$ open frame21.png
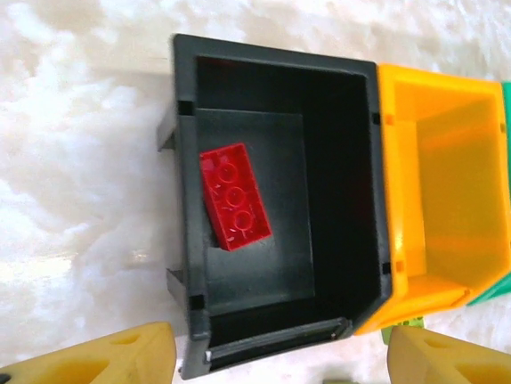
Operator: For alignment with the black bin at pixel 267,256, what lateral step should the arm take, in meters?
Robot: 0.010 to the left
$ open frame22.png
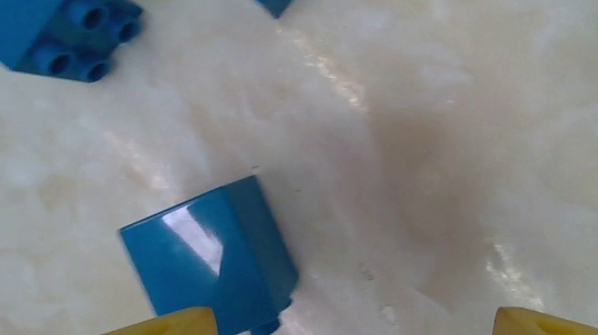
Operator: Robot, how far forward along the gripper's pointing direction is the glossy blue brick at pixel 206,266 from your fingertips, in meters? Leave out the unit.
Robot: 0.023
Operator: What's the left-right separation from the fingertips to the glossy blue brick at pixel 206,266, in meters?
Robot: 0.039 to the left
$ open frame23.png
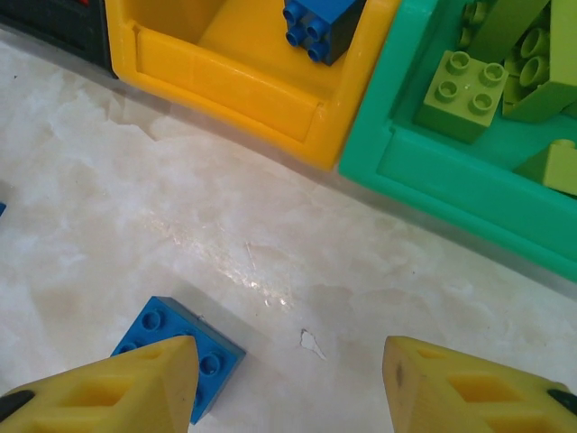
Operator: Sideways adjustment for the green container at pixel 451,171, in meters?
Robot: 0.061 to the right
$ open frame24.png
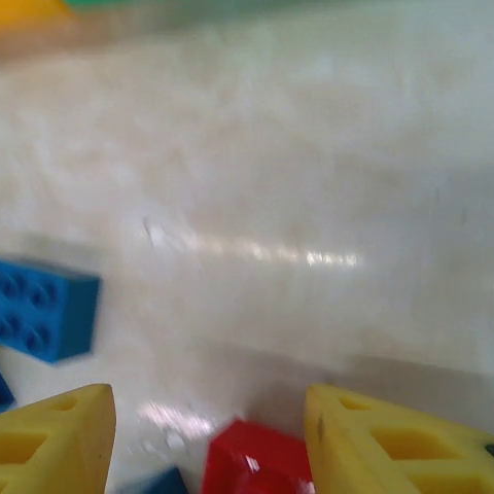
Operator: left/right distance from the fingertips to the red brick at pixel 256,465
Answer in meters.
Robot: 0.012 to the right
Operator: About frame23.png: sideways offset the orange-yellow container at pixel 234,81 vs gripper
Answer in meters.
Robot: 0.024 to the left
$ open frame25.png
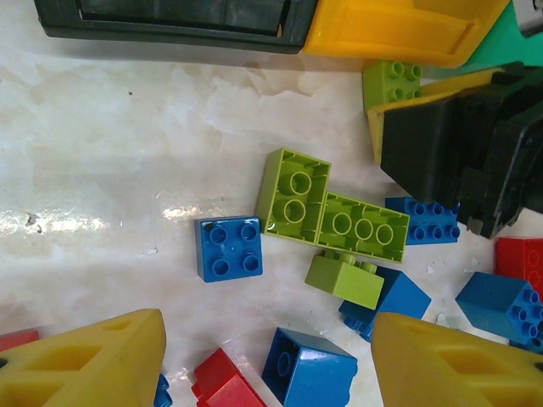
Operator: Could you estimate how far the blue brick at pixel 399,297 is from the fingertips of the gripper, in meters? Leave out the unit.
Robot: 0.132
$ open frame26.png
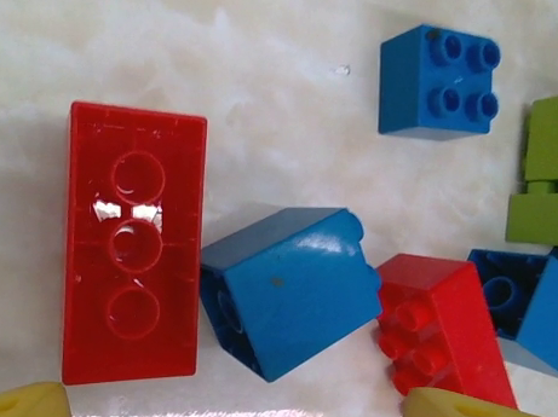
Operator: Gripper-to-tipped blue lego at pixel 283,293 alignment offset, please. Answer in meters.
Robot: 0.012 to the right, 0.008 up
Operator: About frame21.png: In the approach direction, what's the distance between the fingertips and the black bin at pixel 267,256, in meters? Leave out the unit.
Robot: 0.149
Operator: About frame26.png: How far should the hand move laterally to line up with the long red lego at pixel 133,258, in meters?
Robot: 0.024 to the left
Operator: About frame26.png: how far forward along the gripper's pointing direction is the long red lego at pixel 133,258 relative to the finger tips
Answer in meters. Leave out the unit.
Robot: 0.029
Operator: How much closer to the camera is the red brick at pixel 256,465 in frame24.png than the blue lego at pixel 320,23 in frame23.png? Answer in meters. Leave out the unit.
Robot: 0.064
